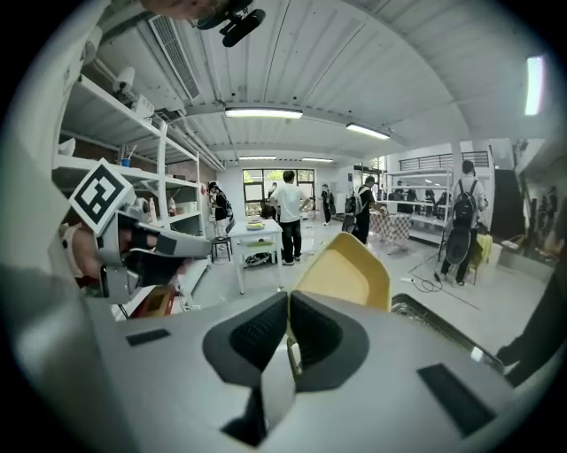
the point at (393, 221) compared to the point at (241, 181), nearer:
point at (393, 221)
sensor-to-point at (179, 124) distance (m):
1.59
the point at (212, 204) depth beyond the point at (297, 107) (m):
0.73
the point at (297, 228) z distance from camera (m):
2.23
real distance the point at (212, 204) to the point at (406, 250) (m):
4.37
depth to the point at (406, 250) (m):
2.32
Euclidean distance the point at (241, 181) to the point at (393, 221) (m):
4.90
